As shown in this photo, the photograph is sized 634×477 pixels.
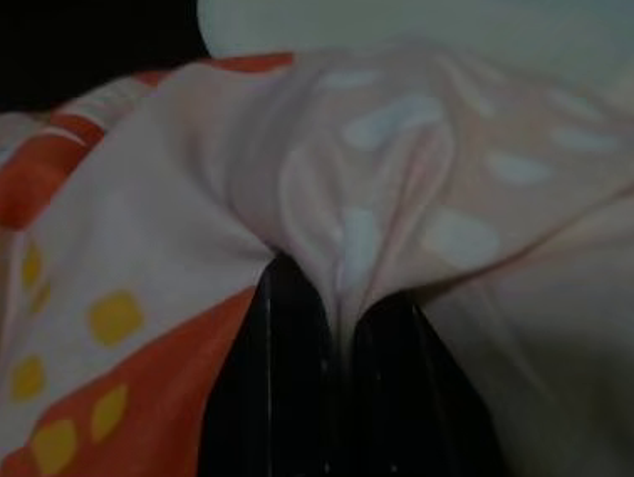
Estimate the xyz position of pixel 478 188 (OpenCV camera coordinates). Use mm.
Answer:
(25, -8, 106)

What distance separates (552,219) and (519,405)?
0.089 feet

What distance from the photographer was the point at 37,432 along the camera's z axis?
0.367 ft

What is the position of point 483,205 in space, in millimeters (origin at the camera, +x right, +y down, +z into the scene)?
(25, -5, 103)

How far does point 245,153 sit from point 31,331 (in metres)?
0.053

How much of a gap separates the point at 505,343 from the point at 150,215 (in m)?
0.068

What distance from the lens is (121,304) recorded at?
4.68 inches

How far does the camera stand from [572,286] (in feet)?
0.322

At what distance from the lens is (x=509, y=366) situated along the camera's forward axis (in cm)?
9.6

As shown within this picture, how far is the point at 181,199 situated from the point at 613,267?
0.244ft

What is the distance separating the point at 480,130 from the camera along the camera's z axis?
0.113 meters

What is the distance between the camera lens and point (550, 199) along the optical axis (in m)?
0.105

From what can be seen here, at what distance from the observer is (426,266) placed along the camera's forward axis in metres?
0.095

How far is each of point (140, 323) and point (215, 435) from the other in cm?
4.5

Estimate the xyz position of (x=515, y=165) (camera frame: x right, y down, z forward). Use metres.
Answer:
(0.032, -0.012, 0.110)

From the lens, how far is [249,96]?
144 mm

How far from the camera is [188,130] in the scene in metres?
0.146

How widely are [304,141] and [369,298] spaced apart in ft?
0.100
